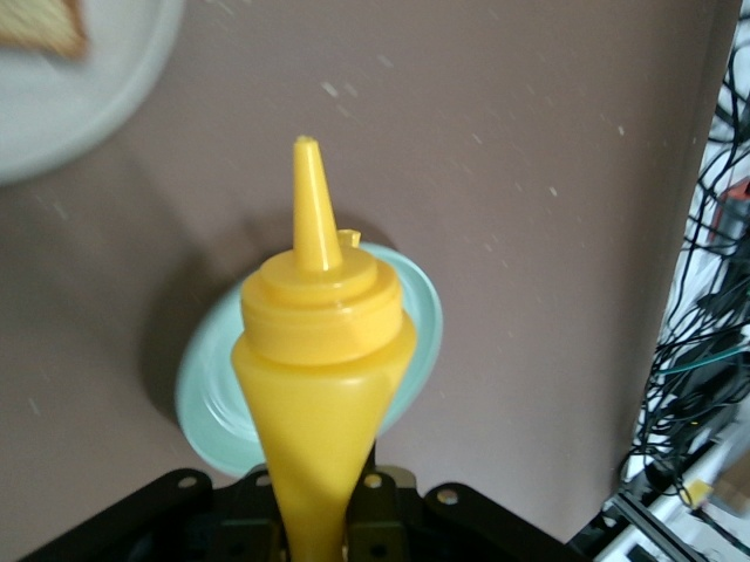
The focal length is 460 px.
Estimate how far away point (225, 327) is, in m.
0.29
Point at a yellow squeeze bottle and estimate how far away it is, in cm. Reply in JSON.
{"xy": [324, 348], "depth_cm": 8.9}
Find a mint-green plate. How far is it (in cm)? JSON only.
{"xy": [215, 418], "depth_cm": 31.6}
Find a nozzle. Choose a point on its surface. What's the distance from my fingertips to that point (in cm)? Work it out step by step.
Where the fingertips would meet: at (348, 447), depth: about 16.4 cm
Nozzle: at (316, 237), depth: about 9.3 cm
Forward = object depth - fingertip depth = 9.3 - 16.4 = -7.1 cm
Right of the fingertips: about -0.2 cm
Down from the fingertips: about -6.9 cm
Straight-line distance = sqrt(forward^2 + right^2 + down^2) = sqrt((-7.1)^2 + (-0.2)^2 + (-6.9)^2) = 9.9 cm
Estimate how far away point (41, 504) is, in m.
0.29
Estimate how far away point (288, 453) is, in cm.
9.8
